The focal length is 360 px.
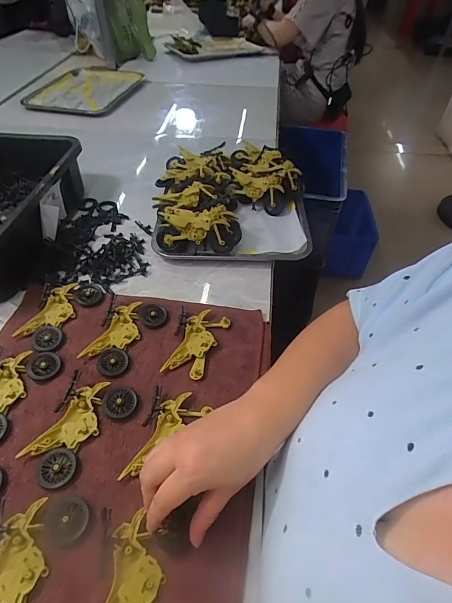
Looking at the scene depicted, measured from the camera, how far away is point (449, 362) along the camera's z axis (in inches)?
8.83

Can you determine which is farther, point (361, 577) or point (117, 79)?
point (117, 79)

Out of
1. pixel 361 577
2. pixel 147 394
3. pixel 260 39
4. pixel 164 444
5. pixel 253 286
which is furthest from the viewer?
pixel 260 39

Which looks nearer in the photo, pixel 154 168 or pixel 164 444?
pixel 164 444

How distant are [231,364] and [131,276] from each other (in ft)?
0.736

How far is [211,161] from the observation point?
0.722 m

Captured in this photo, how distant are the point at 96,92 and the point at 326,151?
0.734 meters

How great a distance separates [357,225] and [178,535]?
1.784 metres

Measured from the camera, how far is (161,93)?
1.170 m

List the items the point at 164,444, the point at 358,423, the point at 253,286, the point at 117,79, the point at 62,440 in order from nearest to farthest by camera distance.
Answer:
the point at 358,423 → the point at 164,444 → the point at 62,440 → the point at 253,286 → the point at 117,79

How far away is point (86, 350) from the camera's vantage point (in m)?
0.445

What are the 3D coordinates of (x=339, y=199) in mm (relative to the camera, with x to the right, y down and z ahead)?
(280, -252, 890)

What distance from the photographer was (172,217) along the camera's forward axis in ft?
1.821

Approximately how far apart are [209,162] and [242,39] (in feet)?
4.027

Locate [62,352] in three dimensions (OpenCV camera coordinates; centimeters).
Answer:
(-20.5, 6.5, 45.5)

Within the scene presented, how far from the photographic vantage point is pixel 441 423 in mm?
207

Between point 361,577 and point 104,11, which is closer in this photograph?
point 361,577

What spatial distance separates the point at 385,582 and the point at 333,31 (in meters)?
1.887

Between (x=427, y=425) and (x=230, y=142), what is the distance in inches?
35.63

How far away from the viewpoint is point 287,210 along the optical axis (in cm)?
67.5

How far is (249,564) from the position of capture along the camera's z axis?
1.018 feet

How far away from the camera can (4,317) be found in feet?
1.641

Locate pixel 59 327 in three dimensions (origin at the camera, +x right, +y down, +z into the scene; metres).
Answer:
(-0.220, 0.034, 0.476)
